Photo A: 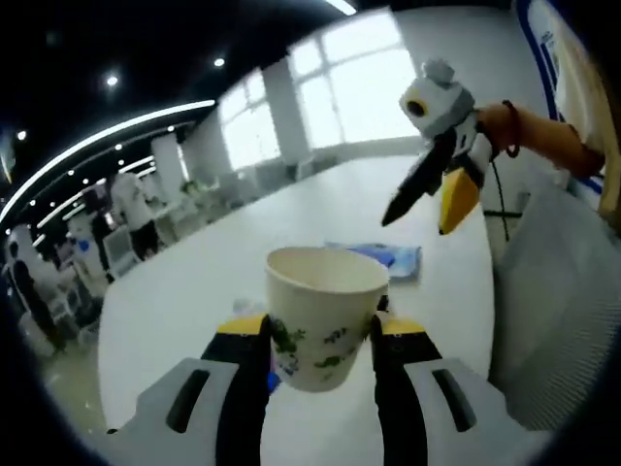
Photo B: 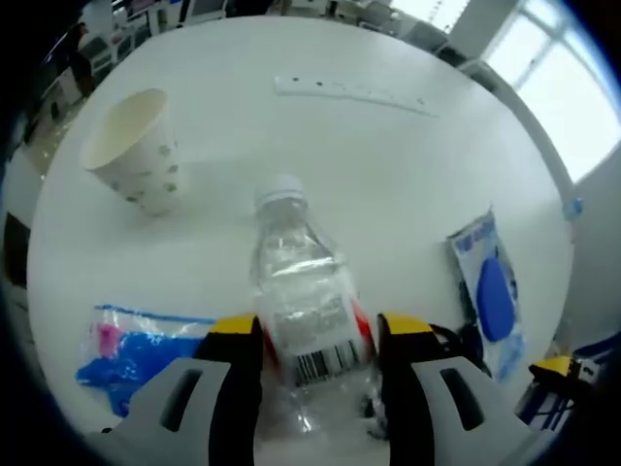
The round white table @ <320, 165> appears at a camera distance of 0.179 meters.
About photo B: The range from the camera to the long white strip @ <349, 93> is 0.239 meters.
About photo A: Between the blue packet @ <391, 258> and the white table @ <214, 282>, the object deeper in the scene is the white table.
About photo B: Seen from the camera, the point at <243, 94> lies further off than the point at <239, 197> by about 0.048 meters.
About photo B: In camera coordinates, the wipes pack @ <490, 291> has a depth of 0.159 meters.
